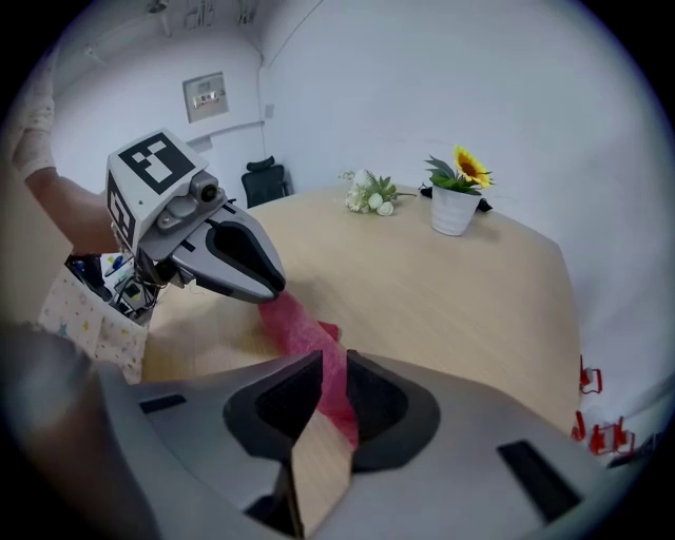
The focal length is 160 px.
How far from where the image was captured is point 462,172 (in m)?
0.209

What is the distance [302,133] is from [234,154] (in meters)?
0.994

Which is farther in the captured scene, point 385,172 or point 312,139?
point 312,139

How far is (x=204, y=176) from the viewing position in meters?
0.110

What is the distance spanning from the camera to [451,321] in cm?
16.2

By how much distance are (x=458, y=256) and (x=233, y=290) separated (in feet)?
1.118

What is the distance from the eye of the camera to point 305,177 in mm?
1451

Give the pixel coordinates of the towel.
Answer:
[311,343]

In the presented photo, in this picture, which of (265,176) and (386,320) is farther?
(265,176)

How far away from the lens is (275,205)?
59.3 centimetres

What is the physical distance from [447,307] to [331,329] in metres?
0.148

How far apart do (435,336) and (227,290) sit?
0.213 meters

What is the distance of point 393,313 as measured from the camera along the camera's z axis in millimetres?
181

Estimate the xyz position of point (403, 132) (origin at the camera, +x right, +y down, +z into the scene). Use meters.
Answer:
(0.310, -0.653, 0.562)

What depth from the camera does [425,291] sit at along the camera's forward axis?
0.658ft

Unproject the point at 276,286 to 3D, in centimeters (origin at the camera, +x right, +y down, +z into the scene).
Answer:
(-6.4, 1.4, 16.7)

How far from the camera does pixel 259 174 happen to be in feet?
5.160
